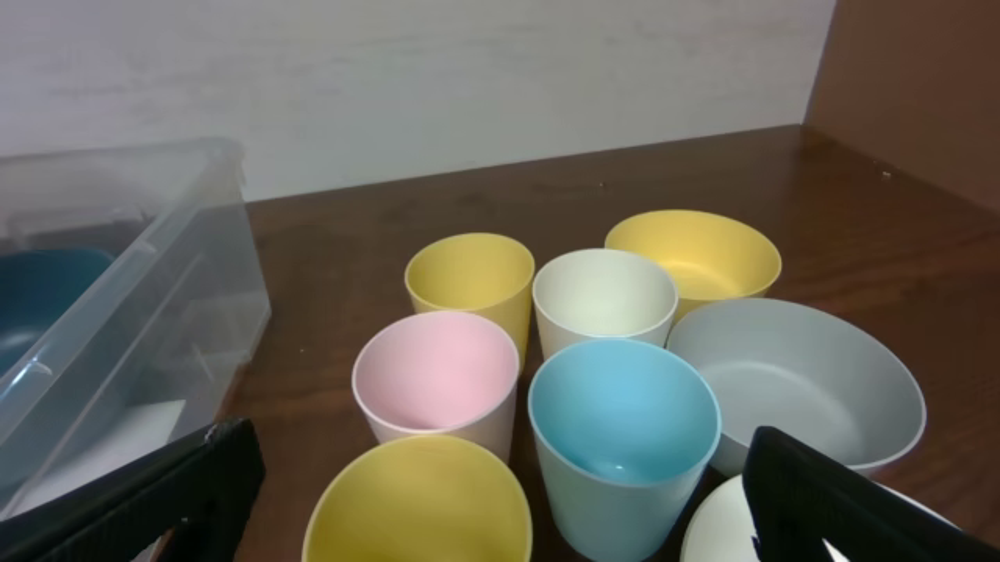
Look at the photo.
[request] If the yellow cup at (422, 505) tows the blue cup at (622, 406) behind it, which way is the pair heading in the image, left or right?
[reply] Left
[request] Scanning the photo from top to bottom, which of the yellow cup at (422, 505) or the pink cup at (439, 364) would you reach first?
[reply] The pink cup
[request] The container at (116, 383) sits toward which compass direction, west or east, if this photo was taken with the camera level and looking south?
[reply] East
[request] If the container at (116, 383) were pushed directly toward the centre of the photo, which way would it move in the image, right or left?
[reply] Right
